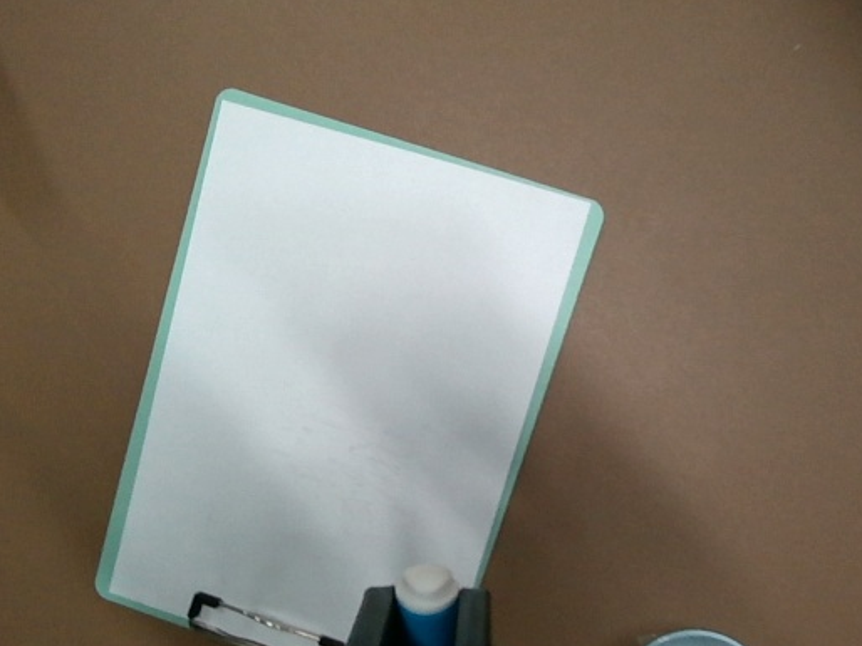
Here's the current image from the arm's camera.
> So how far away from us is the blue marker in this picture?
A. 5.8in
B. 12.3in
A
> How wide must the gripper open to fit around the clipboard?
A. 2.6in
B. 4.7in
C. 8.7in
C
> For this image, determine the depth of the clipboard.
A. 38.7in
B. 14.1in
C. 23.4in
B
